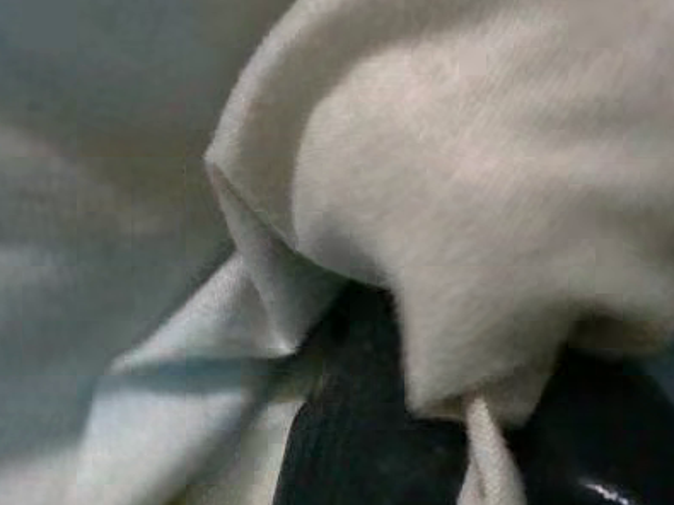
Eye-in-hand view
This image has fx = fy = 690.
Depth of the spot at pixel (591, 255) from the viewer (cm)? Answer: 5.4 cm
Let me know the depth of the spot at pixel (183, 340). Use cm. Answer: 8.0 cm
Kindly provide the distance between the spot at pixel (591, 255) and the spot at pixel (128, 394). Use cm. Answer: 5.6 cm
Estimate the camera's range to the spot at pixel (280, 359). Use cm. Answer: 8.4 cm
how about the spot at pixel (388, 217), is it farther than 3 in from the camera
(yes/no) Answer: no
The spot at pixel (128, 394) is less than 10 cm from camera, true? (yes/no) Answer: yes
